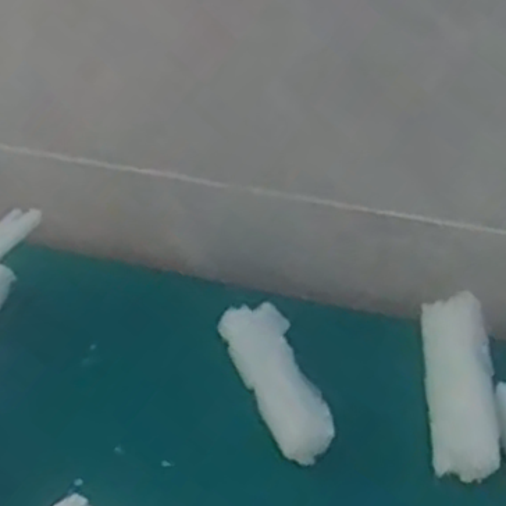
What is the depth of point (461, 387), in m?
0.55
